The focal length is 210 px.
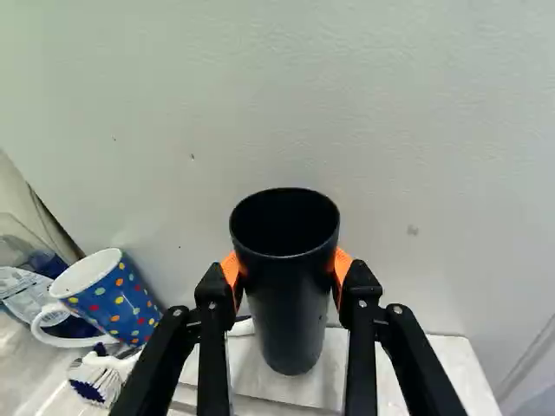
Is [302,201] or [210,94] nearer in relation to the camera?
[302,201]

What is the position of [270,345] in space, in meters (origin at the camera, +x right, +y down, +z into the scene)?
(-0.011, 0.091, 0.147)

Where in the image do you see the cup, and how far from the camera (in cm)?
(294, 324), 13.0 cm

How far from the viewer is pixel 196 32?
14.6cm

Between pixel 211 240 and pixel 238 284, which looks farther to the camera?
pixel 211 240

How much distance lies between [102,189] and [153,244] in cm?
9.1

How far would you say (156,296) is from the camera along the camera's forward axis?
14.16 inches

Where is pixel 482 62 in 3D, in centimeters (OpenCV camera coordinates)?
(12.1, -9.5, 12.3)

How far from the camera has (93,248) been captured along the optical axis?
328mm

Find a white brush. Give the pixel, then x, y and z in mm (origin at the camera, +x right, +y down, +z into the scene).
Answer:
(97, 380), at (-227, 198, 242)

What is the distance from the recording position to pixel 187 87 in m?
0.168

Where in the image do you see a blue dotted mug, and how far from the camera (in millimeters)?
(117,299), 276 millimeters

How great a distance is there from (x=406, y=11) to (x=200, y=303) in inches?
8.29

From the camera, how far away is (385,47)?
0.424ft

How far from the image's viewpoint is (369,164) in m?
0.169

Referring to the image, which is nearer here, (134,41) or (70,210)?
(134,41)

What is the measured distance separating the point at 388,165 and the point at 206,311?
16.7 cm

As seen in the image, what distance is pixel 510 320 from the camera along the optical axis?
218 millimetres

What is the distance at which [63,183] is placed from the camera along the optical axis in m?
0.264

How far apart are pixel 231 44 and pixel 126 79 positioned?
0.103 meters
